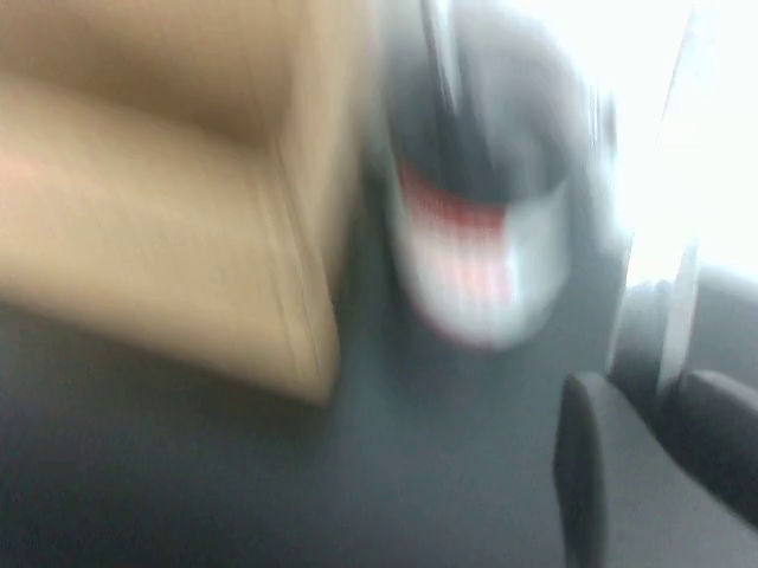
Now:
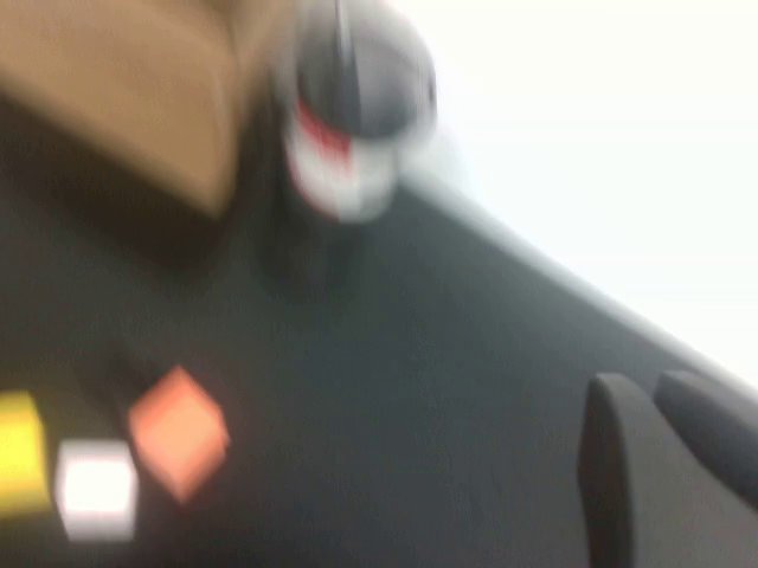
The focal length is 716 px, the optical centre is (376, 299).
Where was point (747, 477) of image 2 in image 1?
on the gripper
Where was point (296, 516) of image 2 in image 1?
out of view
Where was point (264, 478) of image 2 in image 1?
out of view
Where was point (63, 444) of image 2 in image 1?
out of view
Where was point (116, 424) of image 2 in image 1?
out of view
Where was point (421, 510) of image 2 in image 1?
out of view
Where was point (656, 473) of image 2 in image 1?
on the gripper
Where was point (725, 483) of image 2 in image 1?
on the gripper
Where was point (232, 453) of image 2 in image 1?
out of view
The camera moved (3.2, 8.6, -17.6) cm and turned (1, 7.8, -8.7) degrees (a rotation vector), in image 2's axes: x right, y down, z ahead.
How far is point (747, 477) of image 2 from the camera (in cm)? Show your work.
Match in image 1: it moves with the camera, so can't triangulate
Depth ≈ 8.8 cm
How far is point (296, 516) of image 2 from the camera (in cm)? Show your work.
Match in image 1: out of view, so can't triangulate
Depth ≈ 55.9 cm
